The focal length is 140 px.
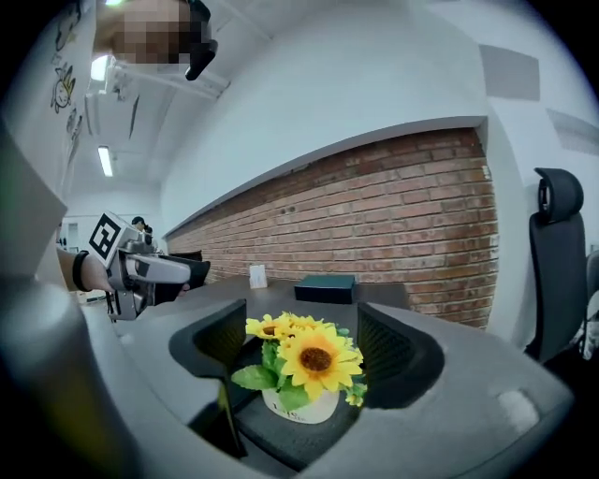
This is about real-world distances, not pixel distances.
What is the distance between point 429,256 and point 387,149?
1.699 feet

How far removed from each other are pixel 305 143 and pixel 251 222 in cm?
66.2

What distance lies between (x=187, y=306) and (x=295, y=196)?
825mm

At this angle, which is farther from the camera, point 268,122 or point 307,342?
point 268,122

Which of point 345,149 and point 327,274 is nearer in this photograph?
point 345,149

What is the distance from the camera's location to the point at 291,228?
836 mm

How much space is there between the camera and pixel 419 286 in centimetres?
50.2

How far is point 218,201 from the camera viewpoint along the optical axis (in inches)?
43.26

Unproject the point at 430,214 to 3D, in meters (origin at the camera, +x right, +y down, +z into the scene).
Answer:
(0.551, -0.079, 0.474)

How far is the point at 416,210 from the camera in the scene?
0.505 metres

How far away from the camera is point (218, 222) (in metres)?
1.277

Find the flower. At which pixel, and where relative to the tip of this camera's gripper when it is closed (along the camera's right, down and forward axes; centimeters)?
(313,359), offset (2.2, 9.3, 2.5)

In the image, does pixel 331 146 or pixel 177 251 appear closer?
pixel 331 146

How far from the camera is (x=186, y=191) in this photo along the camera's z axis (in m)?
1.459

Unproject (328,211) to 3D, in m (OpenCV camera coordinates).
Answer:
(0.149, -0.111, 0.713)

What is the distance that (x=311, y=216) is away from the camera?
0.767 meters

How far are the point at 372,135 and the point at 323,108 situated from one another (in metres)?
0.272

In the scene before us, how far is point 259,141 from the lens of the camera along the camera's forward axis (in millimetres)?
762
